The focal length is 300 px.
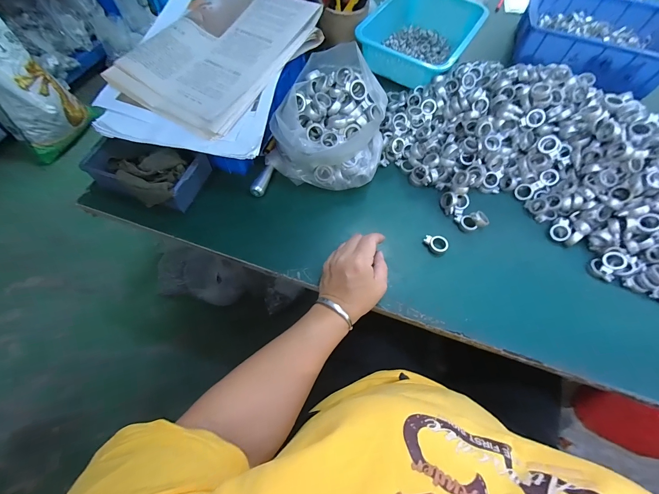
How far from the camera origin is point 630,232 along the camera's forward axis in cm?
41.5

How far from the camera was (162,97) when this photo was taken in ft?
1.34

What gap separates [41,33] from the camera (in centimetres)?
129.0

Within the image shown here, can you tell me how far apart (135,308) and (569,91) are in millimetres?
1498

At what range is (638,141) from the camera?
40.5cm

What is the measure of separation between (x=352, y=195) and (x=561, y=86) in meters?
0.37

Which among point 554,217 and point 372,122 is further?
point 554,217

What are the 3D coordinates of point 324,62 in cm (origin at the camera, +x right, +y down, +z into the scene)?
(-0.8, -26.9, 43.5)

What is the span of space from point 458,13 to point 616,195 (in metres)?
0.51

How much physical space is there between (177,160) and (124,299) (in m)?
1.08

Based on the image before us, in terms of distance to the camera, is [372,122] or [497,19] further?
[497,19]

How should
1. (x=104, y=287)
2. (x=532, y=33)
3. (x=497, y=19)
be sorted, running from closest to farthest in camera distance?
(x=532, y=33) < (x=497, y=19) < (x=104, y=287)

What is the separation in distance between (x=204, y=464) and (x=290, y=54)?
49.9 centimetres

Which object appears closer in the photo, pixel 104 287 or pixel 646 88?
pixel 646 88

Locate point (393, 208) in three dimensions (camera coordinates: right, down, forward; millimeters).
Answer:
(101, -61, 469)

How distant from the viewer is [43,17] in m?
1.31

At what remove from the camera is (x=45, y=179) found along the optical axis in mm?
1259

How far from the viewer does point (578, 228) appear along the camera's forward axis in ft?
1.43

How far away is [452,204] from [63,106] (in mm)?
1555

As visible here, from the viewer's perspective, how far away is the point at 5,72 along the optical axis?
3.339 feet

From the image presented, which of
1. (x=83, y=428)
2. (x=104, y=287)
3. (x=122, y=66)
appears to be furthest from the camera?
(x=104, y=287)

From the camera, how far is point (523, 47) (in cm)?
61.2

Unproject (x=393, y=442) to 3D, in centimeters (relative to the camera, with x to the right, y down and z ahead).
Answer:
(3.7, 11.4, 17.4)
